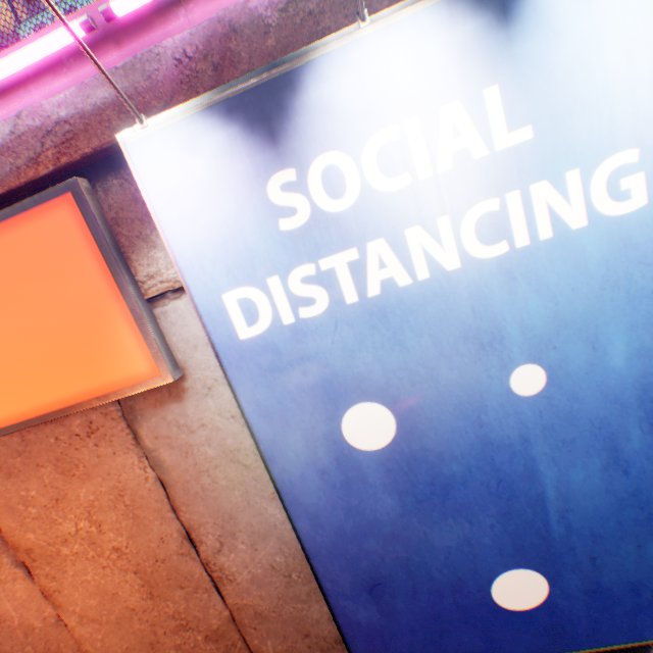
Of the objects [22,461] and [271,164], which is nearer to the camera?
[271,164]

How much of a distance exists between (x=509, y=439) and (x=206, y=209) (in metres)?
2.30

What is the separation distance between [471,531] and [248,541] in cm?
218

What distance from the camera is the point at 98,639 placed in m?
3.81

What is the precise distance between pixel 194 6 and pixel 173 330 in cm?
246

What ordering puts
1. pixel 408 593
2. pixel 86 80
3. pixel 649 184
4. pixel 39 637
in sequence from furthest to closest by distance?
1. pixel 39 637
2. pixel 86 80
3. pixel 408 593
4. pixel 649 184

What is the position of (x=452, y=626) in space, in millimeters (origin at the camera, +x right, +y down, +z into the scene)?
(960, 2290, 2488)

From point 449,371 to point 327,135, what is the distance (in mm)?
1499

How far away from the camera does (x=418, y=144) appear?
1.68 metres

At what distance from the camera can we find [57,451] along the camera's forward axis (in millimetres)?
3178

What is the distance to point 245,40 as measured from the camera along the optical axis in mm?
2021

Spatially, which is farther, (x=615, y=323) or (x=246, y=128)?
(x=615, y=323)

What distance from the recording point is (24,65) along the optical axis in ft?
8.09

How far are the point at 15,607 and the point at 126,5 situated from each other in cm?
611

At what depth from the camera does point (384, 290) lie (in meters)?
1.88

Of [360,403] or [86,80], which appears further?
[86,80]

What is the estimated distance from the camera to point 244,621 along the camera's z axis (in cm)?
357

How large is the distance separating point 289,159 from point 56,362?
2603 mm

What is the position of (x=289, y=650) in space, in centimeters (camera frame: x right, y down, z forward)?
(-41, 359, 361)

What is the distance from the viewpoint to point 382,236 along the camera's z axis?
1809 mm

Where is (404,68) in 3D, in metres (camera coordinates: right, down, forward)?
(0.38, -1.27, 1.60)

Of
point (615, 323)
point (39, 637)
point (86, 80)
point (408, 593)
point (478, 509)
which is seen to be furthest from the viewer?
point (39, 637)

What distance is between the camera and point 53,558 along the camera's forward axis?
3547mm
